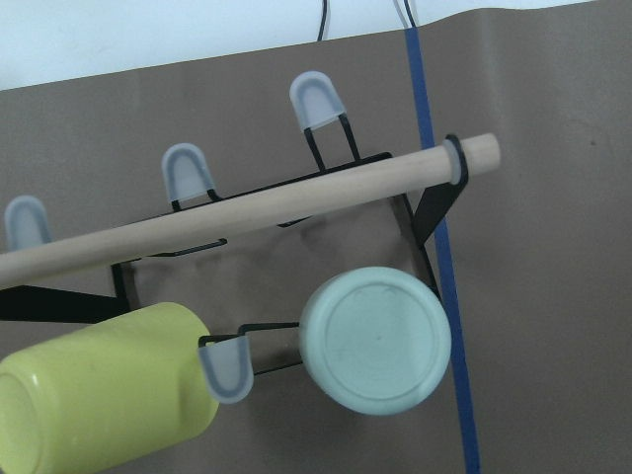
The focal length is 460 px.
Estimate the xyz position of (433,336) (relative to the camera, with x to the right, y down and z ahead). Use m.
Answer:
(0.045, 0.038, 0.178)

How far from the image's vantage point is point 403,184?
6.61 inches

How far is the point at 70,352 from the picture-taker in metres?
0.195

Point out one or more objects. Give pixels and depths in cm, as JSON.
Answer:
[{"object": "yellow cup", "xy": [110, 396], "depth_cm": 19.2}, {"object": "wooden rod", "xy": [248, 211], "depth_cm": 17.0}]

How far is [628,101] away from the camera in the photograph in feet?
1.118

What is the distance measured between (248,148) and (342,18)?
0.683 feet

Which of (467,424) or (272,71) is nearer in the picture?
(467,424)

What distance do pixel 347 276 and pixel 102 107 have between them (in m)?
0.311

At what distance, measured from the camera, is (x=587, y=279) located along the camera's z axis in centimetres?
32.4

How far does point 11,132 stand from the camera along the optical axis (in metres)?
0.396

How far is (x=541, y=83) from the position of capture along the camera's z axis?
35.0cm

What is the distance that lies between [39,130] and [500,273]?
1.296 feet

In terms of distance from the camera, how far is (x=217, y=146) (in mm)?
372

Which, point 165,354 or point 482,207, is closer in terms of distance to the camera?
point 165,354

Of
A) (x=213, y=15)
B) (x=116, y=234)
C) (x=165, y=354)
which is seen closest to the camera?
(x=116, y=234)

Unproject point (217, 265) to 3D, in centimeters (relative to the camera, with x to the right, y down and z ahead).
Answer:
(-7.6, 2.0, 35.3)

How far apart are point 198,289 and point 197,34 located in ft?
0.989

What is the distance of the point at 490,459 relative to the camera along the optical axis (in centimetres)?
31.2
